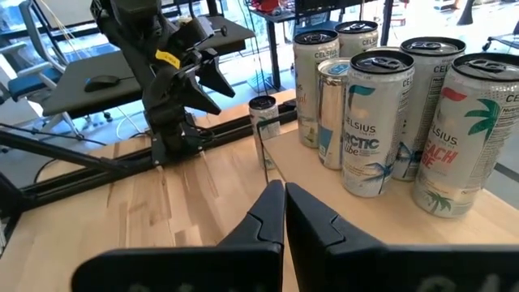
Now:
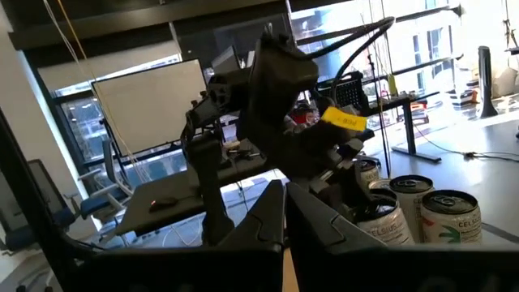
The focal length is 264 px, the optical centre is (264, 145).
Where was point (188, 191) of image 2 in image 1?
[133, 70]
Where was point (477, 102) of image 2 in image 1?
[457, 8]
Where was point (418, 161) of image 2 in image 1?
hidden
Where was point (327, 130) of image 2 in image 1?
moved
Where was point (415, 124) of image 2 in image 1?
[392, 24]
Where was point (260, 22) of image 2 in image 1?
out of view
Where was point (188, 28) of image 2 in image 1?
out of view
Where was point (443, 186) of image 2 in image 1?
hidden
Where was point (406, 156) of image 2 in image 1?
hidden
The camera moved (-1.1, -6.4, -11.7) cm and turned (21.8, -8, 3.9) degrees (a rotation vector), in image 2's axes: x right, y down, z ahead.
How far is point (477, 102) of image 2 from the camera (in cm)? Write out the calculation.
Match in image 1: (457, 8)
Lens distortion: small
Without the rotation = (457, 8) rotated by (-21.8, 8, -3.9) degrees = (483, 98)
Parallax in x = 483 - 477 = 6 px, too small to triangulate
Depth by eye ≈ 374.7 cm
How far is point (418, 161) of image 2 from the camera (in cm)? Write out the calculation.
Match in image 1: hidden, so can't triangulate
Depth by eye ≈ 294.6 cm
